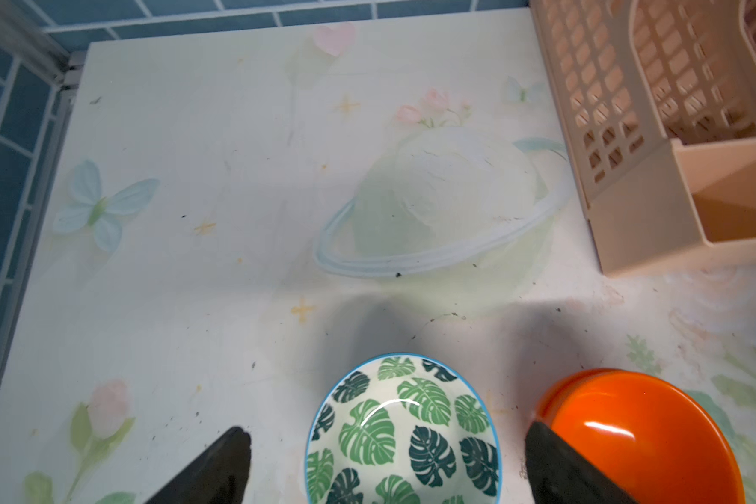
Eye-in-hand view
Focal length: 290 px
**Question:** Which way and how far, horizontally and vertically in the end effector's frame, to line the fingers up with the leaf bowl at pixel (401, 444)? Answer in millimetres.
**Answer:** Right 11 millimetres, down 128 millimetres

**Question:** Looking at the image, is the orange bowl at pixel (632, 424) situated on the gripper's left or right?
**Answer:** Right

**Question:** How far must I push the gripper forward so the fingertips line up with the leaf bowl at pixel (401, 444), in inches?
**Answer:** 3.0 inches

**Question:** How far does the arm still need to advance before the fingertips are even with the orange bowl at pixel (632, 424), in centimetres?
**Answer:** 7.8 centimetres

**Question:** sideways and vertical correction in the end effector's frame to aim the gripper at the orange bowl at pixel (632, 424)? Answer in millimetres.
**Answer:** Right 186 millimetres, down 112 millimetres

